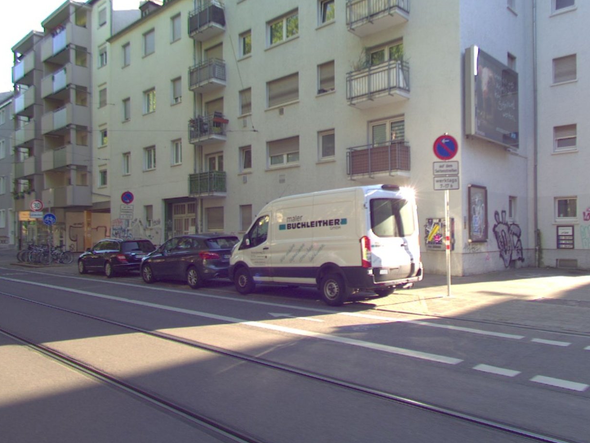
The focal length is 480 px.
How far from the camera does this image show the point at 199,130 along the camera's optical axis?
2515 cm

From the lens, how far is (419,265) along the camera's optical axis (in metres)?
10.8

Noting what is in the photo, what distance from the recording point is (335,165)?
18986 mm

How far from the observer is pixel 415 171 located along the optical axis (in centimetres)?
1631

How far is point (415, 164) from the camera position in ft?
53.5

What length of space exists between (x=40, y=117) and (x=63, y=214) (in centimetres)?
814

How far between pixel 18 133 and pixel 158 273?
119 ft

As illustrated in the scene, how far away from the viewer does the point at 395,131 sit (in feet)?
56.7

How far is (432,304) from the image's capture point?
10.2 meters

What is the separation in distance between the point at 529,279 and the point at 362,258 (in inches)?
308

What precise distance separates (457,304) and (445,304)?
0.27 meters

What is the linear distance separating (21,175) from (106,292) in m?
34.3

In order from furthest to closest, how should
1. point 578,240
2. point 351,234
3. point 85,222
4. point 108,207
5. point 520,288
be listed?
point 85,222 → point 108,207 → point 578,240 → point 520,288 → point 351,234

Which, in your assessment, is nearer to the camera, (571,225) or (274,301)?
(274,301)

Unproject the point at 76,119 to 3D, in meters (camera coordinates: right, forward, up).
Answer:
(-15.39, 35.65, 7.02)

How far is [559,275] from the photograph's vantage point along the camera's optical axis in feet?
52.2

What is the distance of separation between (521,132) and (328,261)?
12.7m

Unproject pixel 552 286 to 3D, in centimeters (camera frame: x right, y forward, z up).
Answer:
(714, 1284, -175)

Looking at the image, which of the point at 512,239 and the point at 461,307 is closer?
the point at 461,307

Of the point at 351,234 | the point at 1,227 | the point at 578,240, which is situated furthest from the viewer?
the point at 1,227

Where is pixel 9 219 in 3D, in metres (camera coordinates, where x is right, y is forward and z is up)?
(-28.03, 50.24, 0.17)

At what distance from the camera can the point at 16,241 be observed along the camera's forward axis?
1897 inches
